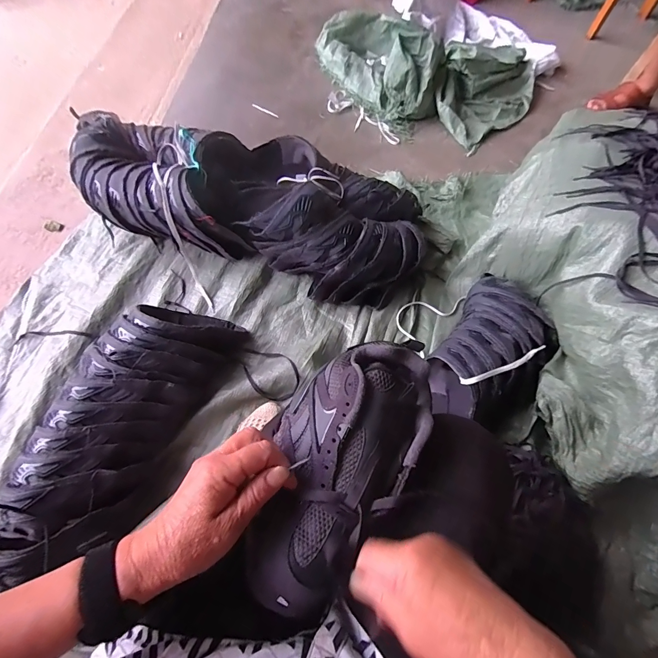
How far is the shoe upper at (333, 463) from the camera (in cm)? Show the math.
Edges: (405, 345), (253, 599)
Physical size ≈ 26.6 cm
Apparent size = √((405 − 253)² + (599 − 345)²) = 296 px
Focal length ≈ 350 px
Distance from the camera = focal length × physical size ÷ apparent size = 350 × 26.6 ÷ 296 = 31.5 cm
